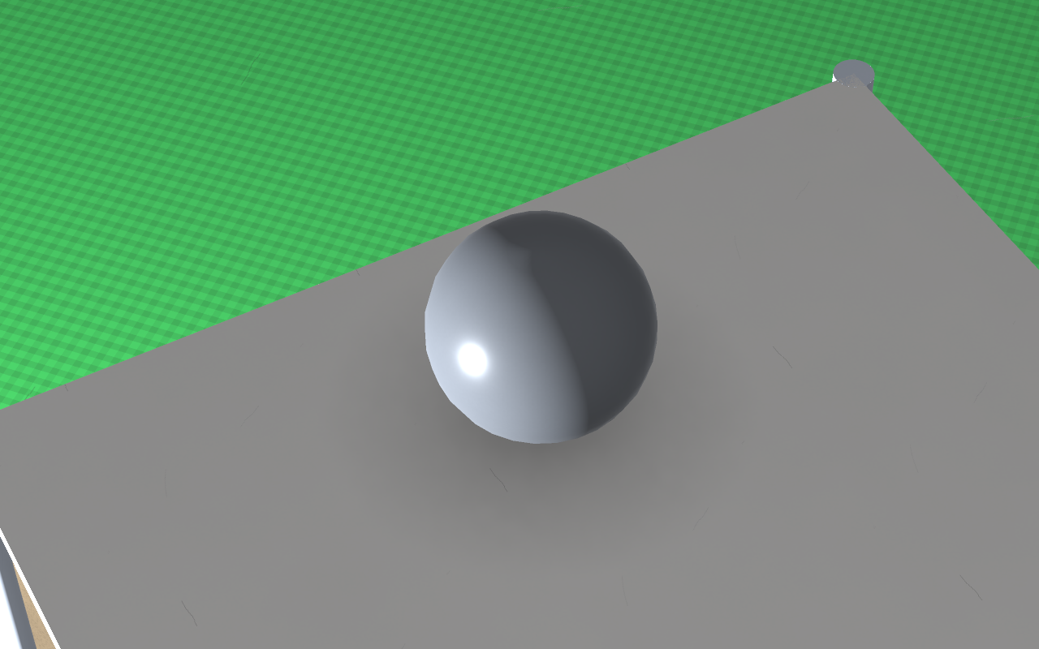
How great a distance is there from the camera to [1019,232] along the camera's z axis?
60.02 inches

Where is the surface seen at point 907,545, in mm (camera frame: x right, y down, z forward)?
(109, 62, 689)

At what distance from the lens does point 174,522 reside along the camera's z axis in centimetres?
69.7

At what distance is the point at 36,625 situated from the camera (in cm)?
125.1

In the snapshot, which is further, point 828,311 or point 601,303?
point 828,311

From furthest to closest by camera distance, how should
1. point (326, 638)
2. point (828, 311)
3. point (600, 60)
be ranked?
point (600, 60) → point (828, 311) → point (326, 638)

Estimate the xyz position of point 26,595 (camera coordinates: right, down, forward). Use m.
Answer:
(-0.249, 0.137, 1.234)

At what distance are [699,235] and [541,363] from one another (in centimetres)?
12.0

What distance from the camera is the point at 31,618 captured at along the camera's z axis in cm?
125.0

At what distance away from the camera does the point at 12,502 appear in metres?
0.703

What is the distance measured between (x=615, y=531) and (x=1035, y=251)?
87.7cm

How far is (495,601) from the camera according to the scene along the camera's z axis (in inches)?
26.69

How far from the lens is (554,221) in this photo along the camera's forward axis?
68.7cm

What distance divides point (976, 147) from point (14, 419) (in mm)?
971

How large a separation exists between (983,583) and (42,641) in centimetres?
69.7

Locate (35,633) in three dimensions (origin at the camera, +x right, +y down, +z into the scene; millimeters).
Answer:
(-249, 159, 1259)

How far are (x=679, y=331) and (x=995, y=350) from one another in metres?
0.095

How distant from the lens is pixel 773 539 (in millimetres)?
691

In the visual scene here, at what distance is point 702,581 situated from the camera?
0.682 metres

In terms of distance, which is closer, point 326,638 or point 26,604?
point 326,638

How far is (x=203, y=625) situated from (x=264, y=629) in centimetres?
1.7

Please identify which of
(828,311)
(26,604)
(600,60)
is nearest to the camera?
(828,311)
